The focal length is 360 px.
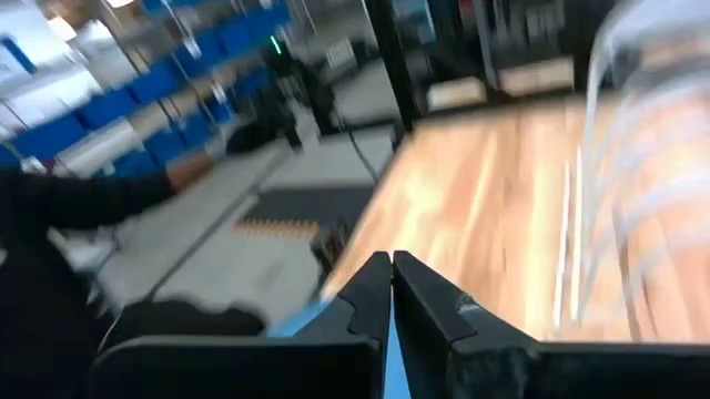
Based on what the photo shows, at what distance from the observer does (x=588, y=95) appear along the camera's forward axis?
0.64 metres

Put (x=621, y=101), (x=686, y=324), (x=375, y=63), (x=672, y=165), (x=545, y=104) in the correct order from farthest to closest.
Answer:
(x=375, y=63) > (x=545, y=104) > (x=621, y=101) > (x=672, y=165) > (x=686, y=324)

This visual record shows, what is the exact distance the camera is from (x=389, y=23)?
740 mm

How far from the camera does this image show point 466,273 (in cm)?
46.0

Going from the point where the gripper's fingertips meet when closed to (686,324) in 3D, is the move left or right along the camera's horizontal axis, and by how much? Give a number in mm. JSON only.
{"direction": "right", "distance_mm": 282}

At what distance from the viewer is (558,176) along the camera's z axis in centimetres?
53.3

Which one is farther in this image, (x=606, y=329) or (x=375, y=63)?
(x=375, y=63)

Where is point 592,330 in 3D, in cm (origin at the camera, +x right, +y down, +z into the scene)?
(22.7, 12.5, 34.1)

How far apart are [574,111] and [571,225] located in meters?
0.30

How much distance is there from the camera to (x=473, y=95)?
0.84 metres

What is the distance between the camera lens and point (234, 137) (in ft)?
2.42

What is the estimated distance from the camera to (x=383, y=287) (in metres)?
0.08

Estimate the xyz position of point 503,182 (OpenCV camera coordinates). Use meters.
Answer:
(0.236, -0.030, 0.576)

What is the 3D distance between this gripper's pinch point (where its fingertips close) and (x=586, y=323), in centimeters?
33.9

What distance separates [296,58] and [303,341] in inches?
34.50

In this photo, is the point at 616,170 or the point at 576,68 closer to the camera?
the point at 616,170

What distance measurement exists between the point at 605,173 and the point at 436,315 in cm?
54.8

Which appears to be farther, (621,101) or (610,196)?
(621,101)

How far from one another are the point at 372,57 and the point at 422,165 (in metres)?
0.39

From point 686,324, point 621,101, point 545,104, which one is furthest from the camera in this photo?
point 545,104

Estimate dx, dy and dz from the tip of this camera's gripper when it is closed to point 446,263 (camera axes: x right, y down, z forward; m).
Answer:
(0.111, 0.066, 0.376)

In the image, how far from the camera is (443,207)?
1.923 ft

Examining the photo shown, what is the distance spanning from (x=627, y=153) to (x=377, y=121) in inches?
20.93

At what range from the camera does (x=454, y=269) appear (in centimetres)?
47.1

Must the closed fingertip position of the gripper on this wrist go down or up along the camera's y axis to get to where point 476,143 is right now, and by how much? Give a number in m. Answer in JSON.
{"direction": "up", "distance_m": 0.131}

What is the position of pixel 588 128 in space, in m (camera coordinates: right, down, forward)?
(0.372, -0.117, 0.570)

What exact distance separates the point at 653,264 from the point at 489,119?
464 mm
